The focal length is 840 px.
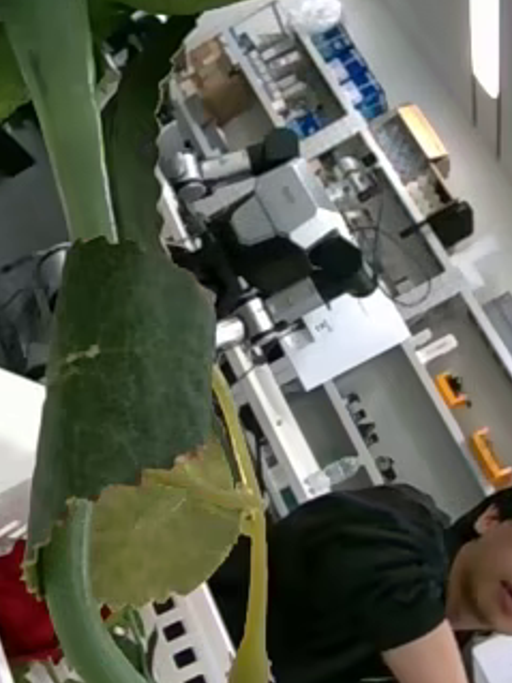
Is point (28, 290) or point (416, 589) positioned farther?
point (28, 290)

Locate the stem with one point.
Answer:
(88, 626)

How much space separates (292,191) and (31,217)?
2292 mm

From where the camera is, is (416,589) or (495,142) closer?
(416,589)

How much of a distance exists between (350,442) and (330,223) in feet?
11.09

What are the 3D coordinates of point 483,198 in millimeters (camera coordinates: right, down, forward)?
(1522, -971, 5750)

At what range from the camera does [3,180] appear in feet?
13.09

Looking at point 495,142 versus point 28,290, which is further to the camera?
point 495,142

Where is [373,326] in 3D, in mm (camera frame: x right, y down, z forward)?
(405, -53, 2957)

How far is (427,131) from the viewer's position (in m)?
5.80

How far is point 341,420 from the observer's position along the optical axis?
5411 millimetres

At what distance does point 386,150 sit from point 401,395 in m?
1.70

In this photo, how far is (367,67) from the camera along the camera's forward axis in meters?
5.97

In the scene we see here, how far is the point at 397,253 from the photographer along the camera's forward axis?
564.2 cm

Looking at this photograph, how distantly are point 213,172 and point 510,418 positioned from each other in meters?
3.52

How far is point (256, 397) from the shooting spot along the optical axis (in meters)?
3.36

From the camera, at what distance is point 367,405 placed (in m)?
5.45

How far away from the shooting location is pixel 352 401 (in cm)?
546.4
